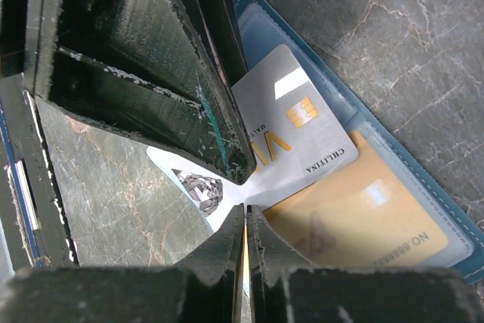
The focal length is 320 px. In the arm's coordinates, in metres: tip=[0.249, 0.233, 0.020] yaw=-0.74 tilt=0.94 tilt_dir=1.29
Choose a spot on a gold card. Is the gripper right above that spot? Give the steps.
Gold card: pixel (355, 222)
Spot straight below the gripper: (259, 206)
Gap right in the image ≈ 0.050 m
Gap up in the image ≈ -0.001 m
Image right, in the arm's axes = (cos(yaw), sin(yaw)) = (cos(-0.74), sin(-0.74)) = (0.738, -0.674)
Image up, in the arm's axes = (-sin(yaw), cos(yaw)) = (0.674, 0.738)
Move = gap right × image right + gap up × image up = 0.050 × (0.738, -0.674) + (-0.001) × (0.674, 0.738) = (0.036, -0.034) m
Target = tip + move = (0.249, 0.233) + (0.036, -0.034) = (0.285, 0.199) m
Distance to move = √(0.036² + (-0.034)²) = 0.050 m
Lined up (within 0.02 m)? 0.050 ≥ 0.02, so no
